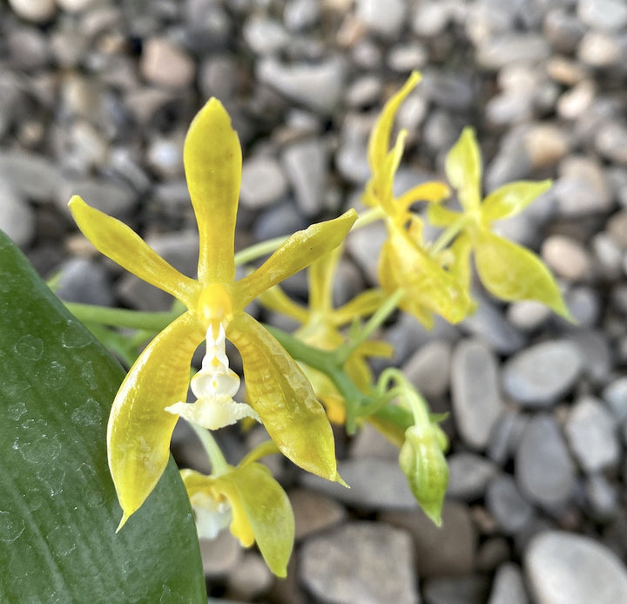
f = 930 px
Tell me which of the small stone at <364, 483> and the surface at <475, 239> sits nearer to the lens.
the surface at <475, 239>

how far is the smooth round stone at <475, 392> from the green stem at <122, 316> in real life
0.131 m

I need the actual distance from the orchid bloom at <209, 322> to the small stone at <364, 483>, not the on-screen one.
0.115 m

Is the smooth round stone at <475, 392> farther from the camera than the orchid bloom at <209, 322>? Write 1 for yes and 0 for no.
1

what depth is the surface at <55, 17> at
0.292 m

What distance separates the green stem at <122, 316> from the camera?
0.127 m

